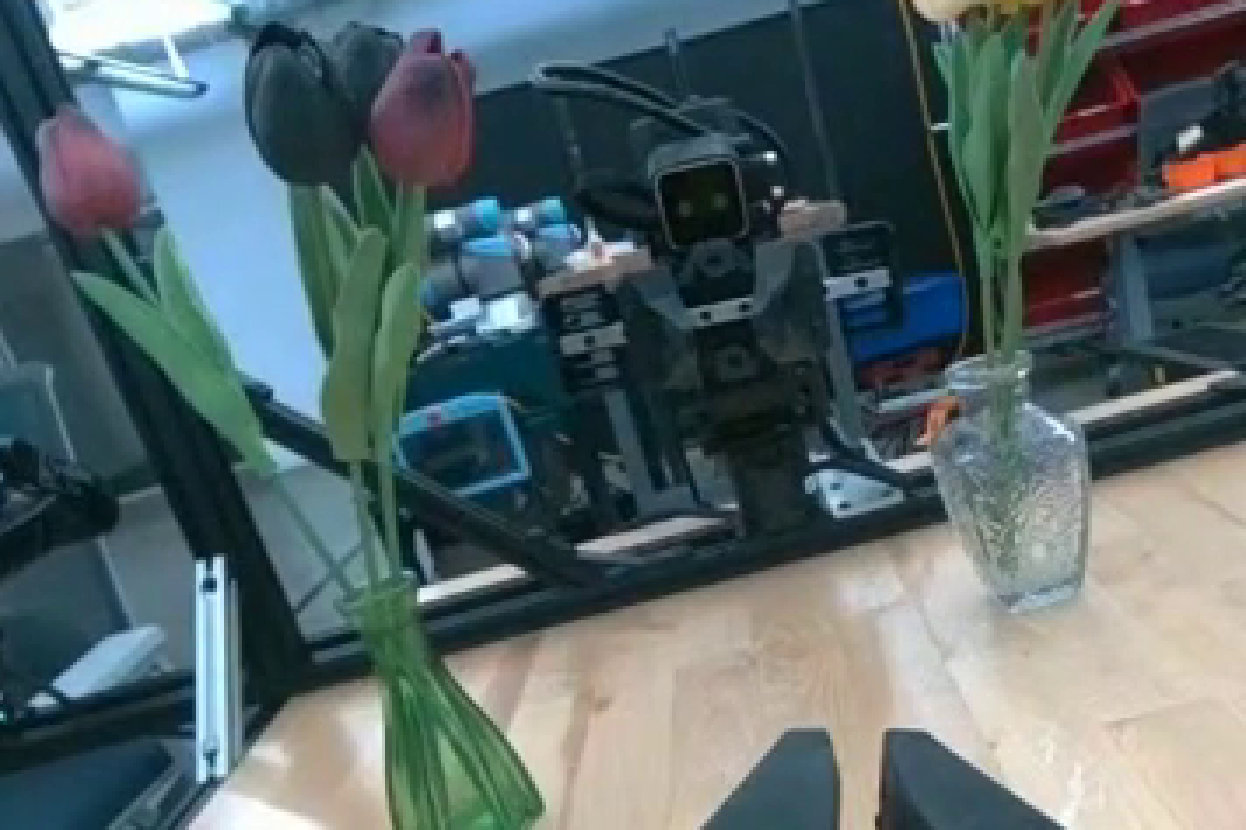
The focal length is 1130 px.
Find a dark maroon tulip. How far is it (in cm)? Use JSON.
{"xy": [425, 103], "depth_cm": 36.9}
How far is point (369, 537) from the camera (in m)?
0.46
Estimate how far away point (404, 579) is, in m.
0.48
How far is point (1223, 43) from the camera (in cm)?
412.9
